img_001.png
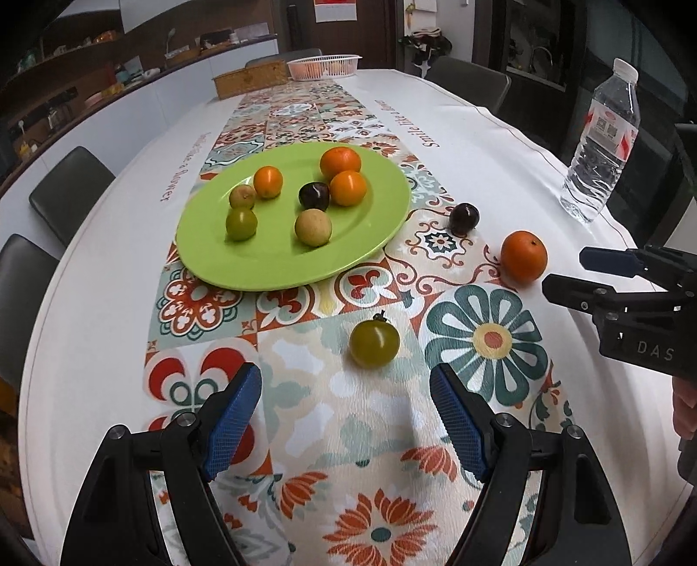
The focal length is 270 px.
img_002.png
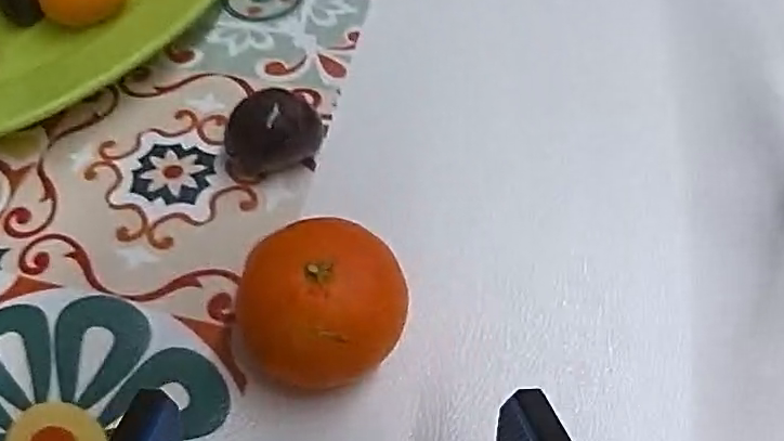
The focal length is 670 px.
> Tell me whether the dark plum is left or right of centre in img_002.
Left
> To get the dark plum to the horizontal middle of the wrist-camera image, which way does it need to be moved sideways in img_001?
Left
